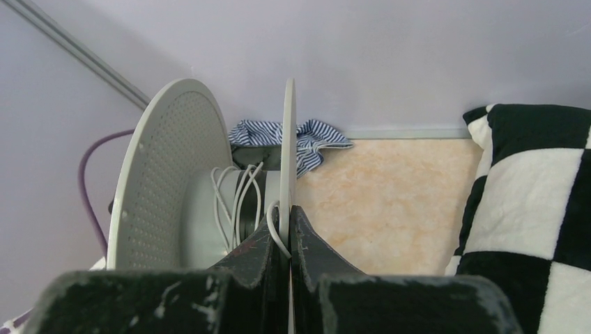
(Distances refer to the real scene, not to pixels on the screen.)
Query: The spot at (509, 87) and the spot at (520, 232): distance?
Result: About 12.4 inches
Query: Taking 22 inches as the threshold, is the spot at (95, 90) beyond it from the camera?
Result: Yes
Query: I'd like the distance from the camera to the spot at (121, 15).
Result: About 24.5 inches
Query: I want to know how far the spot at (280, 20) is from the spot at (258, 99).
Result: About 10.0 inches
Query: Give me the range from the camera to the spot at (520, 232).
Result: About 13.9 inches
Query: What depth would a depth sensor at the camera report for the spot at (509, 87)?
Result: About 21.2 inches
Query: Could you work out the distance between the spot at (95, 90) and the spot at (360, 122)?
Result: About 27.2 inches
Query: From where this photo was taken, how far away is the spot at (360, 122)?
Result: About 29.1 inches
